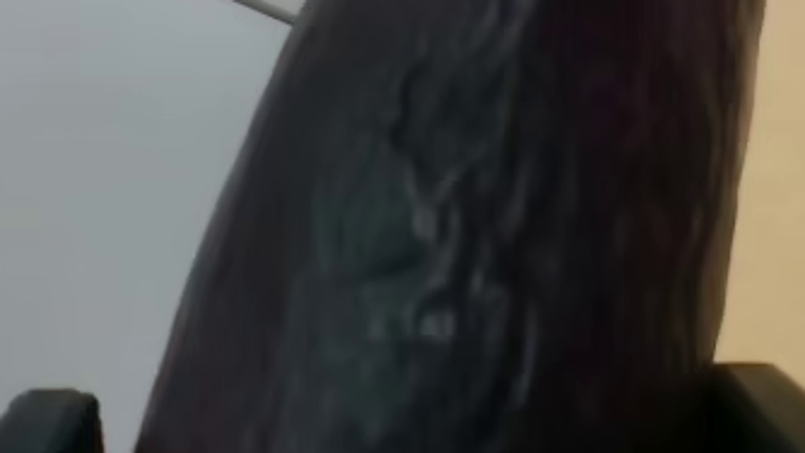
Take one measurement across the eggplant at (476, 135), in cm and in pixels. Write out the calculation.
True size: about 3.4 cm
Edges: (265, 97), (739, 183)
Size in pixels = sqrt((739 - 265)^2 + (183 - 97)^2) = 482 px
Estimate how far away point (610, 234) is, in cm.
9.5
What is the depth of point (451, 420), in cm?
8.8
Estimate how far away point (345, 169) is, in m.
0.095
